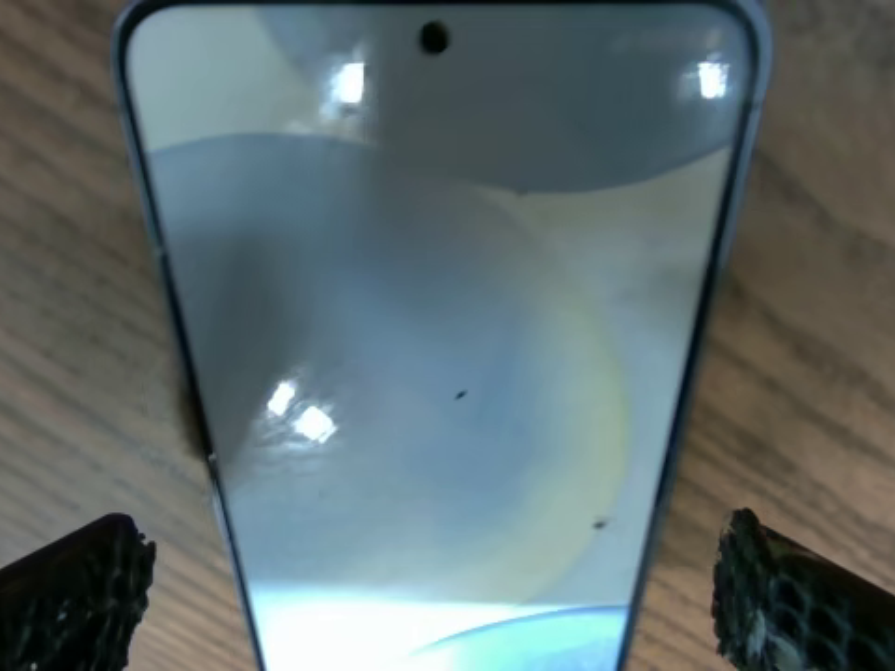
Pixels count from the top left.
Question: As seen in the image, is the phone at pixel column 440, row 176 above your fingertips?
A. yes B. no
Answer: A. yes

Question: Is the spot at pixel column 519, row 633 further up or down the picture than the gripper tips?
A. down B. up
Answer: A. down

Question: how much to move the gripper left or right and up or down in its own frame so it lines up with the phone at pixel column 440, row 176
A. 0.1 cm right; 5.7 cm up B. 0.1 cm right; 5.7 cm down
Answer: A. 0.1 cm right; 5.7 cm up

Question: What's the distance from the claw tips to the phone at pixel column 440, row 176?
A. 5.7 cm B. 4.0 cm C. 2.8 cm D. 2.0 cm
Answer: A. 5.7 cm

